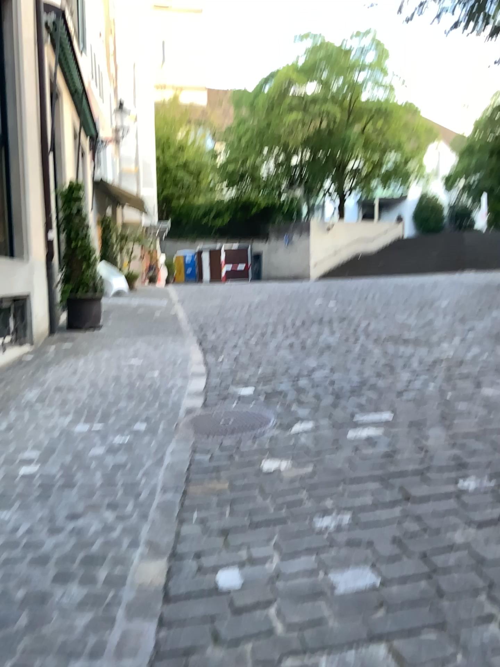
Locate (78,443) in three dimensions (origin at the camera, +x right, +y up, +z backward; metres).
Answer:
(-1.14, -0.78, -3.69)

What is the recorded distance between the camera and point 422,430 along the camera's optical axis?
12.5 feet

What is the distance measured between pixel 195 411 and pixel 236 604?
2.61 m

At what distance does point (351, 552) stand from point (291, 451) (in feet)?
4.12

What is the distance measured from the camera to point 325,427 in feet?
13.2

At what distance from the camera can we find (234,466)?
3361 millimetres

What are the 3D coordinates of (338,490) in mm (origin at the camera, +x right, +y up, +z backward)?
(480, -876, -2959)

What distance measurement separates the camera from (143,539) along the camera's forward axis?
98.4 inches

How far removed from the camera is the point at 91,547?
2.42 metres

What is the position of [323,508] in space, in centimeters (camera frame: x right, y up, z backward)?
(37, -91, -276)

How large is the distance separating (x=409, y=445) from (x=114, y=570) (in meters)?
2.06

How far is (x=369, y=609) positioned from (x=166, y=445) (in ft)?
6.62

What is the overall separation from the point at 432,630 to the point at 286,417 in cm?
252

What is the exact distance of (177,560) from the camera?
91.9 inches

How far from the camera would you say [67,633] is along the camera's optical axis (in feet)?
6.16

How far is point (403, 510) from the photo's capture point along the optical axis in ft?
8.86

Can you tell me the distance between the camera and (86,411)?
14.3 ft
